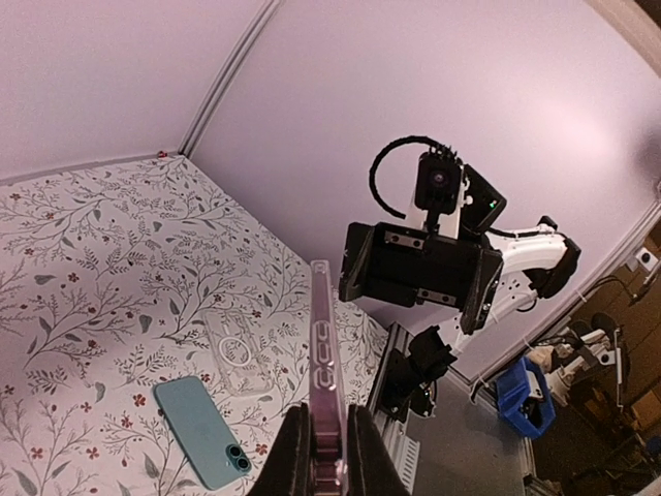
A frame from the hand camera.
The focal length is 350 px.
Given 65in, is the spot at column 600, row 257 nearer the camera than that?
yes

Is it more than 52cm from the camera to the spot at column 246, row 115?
yes

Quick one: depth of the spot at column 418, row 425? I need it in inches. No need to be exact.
About 24in.

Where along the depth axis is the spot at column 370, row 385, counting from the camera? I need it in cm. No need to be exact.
Somewhere near 63cm.

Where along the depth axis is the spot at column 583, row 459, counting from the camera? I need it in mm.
Maybe 2714mm.

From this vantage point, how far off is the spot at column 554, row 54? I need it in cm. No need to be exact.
About 59cm.

